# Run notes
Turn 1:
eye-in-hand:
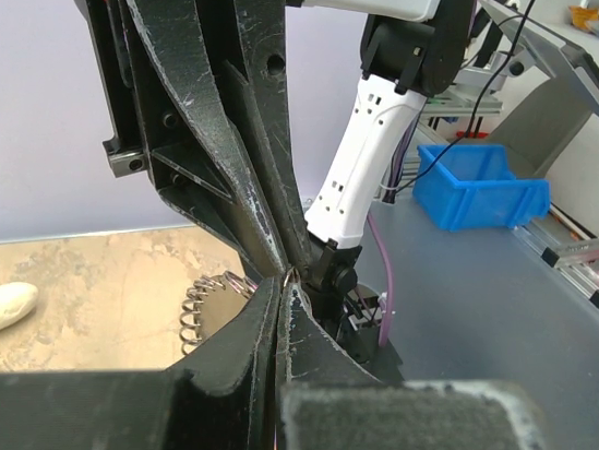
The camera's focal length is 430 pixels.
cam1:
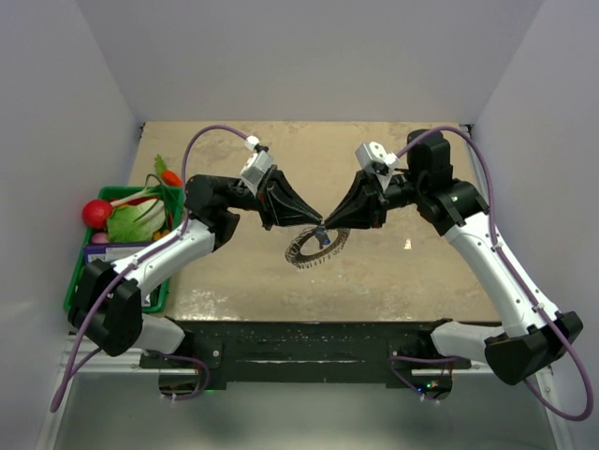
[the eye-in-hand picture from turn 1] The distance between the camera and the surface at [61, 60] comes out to 58.6 cm.
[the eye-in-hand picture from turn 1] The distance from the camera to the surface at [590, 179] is 223.2 cm.
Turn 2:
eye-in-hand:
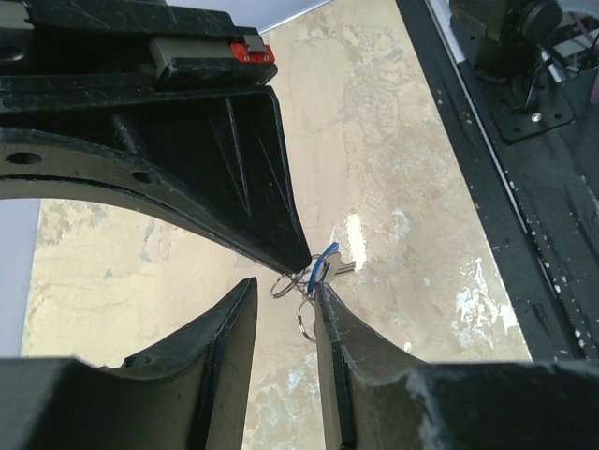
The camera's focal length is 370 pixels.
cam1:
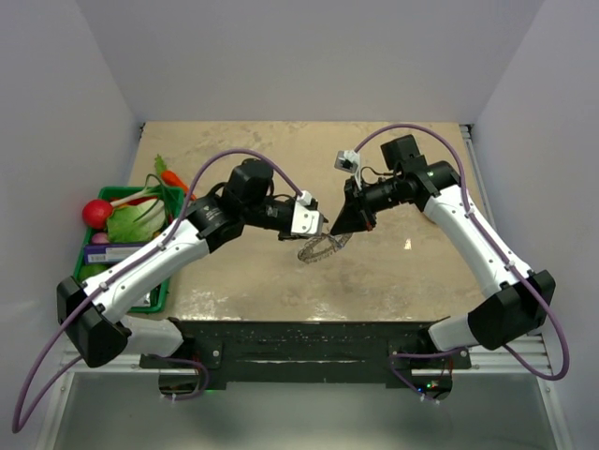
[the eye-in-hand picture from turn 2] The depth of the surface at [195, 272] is 50.2 cm.
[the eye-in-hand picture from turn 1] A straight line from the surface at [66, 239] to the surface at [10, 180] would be 12.2 cm long.
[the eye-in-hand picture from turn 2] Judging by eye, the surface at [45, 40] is 9.6 cm from the camera.
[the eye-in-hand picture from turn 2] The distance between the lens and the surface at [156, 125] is 12.9 cm.
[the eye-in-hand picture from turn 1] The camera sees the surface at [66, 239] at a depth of 68.6 cm.
